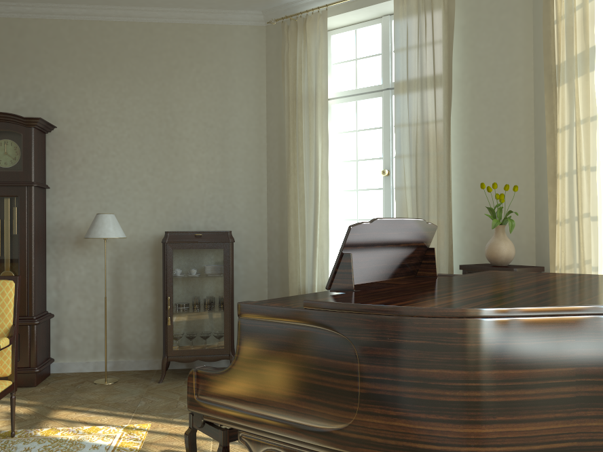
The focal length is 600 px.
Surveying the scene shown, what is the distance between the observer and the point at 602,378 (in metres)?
1.63

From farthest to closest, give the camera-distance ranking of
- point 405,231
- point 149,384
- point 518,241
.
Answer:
point 149,384, point 518,241, point 405,231

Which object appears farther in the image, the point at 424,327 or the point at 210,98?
the point at 210,98

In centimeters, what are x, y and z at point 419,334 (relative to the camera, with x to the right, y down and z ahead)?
(32, 29, 162)

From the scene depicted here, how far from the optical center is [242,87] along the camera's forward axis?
6.16 m

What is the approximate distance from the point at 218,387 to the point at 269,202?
420 cm

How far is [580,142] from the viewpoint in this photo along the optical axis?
3.65 metres

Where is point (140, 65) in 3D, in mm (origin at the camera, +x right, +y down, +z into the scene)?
(-1613, -1613, 6045)

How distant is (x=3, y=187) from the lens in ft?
17.8

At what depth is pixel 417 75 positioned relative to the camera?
4.92 m

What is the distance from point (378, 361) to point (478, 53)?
3.78 m

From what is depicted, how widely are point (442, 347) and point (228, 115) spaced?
4.89 metres

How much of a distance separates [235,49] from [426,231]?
4.12m

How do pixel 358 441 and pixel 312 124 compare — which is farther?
pixel 312 124

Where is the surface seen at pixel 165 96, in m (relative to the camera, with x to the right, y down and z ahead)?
(-1.37, -1.30, 6.07)

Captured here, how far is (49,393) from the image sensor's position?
5165 mm

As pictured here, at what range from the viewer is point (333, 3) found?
544 cm

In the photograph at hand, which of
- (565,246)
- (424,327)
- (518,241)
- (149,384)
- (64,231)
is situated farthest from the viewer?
(64,231)

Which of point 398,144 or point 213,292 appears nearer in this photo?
point 398,144

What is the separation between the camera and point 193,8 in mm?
5987

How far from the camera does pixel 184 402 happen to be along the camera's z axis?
4868mm

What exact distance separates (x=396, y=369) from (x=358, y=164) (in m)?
4.35

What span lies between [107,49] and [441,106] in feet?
11.1
